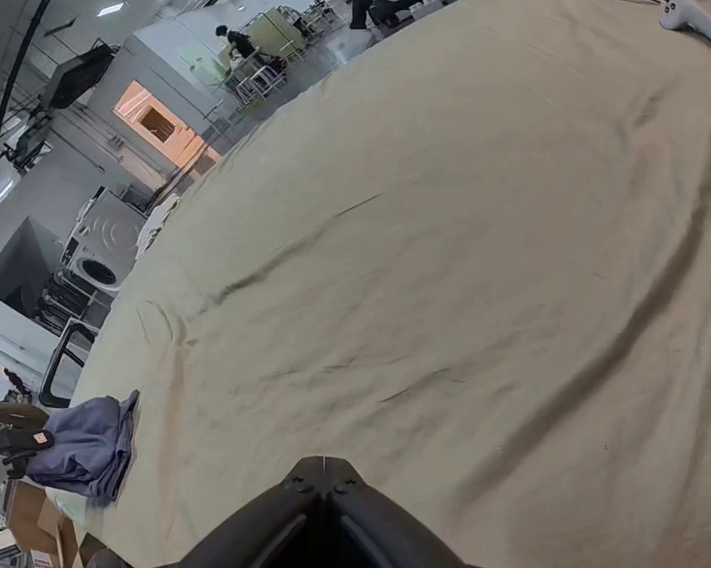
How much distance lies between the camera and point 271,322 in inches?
12.45

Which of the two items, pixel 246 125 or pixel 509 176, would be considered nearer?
pixel 509 176

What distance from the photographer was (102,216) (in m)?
2.159

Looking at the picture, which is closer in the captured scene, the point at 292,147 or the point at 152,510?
the point at 152,510

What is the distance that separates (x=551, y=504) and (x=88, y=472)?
0.548m

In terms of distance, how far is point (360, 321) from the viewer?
0.251 m

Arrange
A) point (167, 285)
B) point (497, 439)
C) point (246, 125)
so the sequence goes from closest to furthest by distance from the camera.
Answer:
1. point (497, 439)
2. point (167, 285)
3. point (246, 125)

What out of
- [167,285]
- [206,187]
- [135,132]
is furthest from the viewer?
[135,132]

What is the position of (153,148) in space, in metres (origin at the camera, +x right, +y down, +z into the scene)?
(-4.541, -3.224, 6.450)

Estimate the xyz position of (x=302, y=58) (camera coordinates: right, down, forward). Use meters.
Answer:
(-0.930, -4.406, 5.583)

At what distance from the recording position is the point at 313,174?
460 millimetres

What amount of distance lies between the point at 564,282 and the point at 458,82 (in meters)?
0.340

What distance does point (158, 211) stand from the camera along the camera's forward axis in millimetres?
1191

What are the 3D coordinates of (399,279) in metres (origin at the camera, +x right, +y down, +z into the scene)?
(0.033, -0.004, 0.252)

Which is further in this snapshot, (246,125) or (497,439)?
(246,125)

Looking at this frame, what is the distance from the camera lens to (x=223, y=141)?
16.673 feet

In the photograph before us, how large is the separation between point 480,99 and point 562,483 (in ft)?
1.211

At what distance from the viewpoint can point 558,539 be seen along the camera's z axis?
0.335 feet

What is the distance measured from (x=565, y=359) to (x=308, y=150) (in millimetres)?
500

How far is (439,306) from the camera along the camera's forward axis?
21.7 centimetres

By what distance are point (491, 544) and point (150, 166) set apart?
28.358ft

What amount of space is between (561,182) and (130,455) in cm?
55.9

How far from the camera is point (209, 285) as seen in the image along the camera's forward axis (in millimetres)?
459
